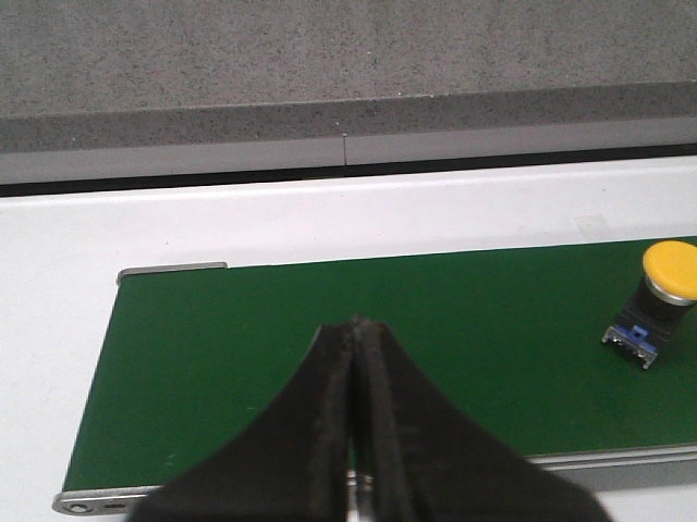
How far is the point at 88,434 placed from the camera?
310mm

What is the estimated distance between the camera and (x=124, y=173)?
544mm

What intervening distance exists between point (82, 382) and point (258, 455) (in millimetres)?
396

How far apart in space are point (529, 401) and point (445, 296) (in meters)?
0.086

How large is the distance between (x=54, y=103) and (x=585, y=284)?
469 millimetres

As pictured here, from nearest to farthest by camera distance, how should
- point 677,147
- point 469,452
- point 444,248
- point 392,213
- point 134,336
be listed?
point 469,452 → point 134,336 → point 444,248 → point 392,213 → point 677,147

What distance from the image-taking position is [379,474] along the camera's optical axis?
0.071 metres

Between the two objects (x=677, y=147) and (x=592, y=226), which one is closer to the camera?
(x=592, y=226)

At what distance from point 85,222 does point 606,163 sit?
524mm

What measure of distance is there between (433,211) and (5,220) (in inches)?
16.35

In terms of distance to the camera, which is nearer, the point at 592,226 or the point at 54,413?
the point at 54,413

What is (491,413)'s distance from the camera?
31.1 centimetres

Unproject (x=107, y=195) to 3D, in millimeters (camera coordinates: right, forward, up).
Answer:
(-245, 544, 42)

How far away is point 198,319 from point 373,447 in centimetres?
30.2

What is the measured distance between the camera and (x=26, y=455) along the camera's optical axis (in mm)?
369

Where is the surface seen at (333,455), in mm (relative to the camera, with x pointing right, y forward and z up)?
(-2, 72, -29)

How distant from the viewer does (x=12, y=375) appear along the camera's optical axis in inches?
16.12

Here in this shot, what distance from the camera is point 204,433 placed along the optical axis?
308 mm

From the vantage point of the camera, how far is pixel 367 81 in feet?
1.646

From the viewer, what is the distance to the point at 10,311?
450mm

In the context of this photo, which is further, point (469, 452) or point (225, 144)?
point (225, 144)

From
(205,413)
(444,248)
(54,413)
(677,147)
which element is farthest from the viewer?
(677,147)

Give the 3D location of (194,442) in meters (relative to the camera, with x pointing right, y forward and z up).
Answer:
(-0.088, 0.305, -0.116)
